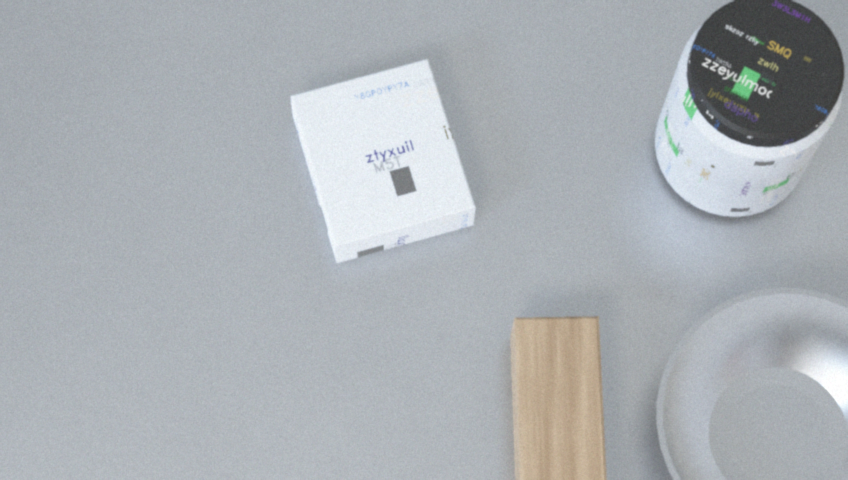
The jar located at <749, 105> and the box located at <383, 160> are 184 mm apart.
By my estimate, the jar located at <749, 105> is 945 mm from the camera.
Seen from the camera, the box located at <383, 160> lies at a depth of 1020 mm.
Seen from the camera, the spot at <679, 22> lies at a depth of 1077 mm.
The spot at <340, 170> appears at a camera distance of 1018 mm.
The spot at <151, 277> is at a depth of 1031 mm.
